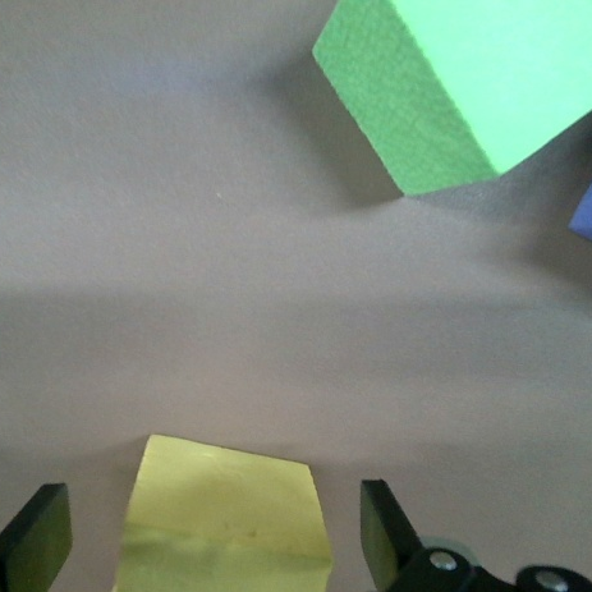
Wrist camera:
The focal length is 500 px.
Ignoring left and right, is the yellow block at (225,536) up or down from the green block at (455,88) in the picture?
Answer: Down
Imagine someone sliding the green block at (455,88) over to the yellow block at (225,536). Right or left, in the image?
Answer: Left
